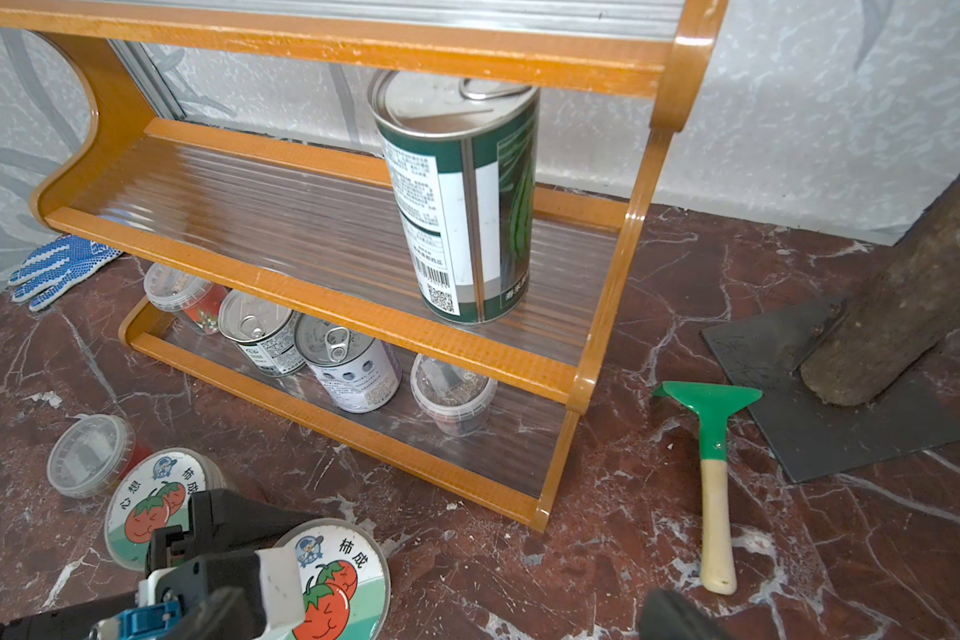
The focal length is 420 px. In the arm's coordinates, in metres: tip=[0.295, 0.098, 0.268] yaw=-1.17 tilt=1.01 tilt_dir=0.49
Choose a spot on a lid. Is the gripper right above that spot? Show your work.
Lid: pixel (339, 554)
Spot straight below the gripper: (491, 626)
Offset right in the picture ~ -0.094 m
Offset up in the picture ~ 0.037 m
Picture right, in the arm's axes = (cos(yaw), sin(yaw)) = (cos(-1.17), sin(-1.17)) = (0.390, -0.921)
Picture up, in the arm's axes = (-sin(yaw), cos(yaw)) = (0.921, 0.390)
Move = offset right * picture right + offset up * picture up = -0.094 * (0.390, -0.921) + 0.037 * (0.921, 0.390) = (-0.003, 0.101) m
New position = tip + move = (0.295, 0.098) + (-0.003, 0.101) = (0.292, 0.199) m
Distance to move = sqrt((-0.003)**2 + 0.101**2) = 0.101 m
Lined up (within 0.02 m)? 0.101 >= 0.02, so no
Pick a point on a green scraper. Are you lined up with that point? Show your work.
Green scraper: pixel (712, 400)
Spot straight below the gripper: (491, 626)
Offset right in the picture ~ 0.189 m
Offset up in the picture ~ 0.148 m
Picture right, in the arm's axes = (cos(yaw), sin(yaw)) = (cos(-1.17), sin(-1.17)) = (0.390, -0.921)
Picture up, in the arm's axes = (-sin(yaw), cos(yaw)) = (0.921, 0.390)
Move = offset right * picture right + offset up * picture up = 0.189 * (0.390, -0.921) + 0.148 * (0.921, 0.390) = (0.210, -0.116) m
New position = tip + move = (0.295, 0.098) + (0.210, -0.116) = (0.505, -0.018) m
Distance to move = sqrt(0.210**2 + (-0.116)**2) = 0.240 m
Lined up (within 0.02 m)? 0.240 >= 0.02, so no
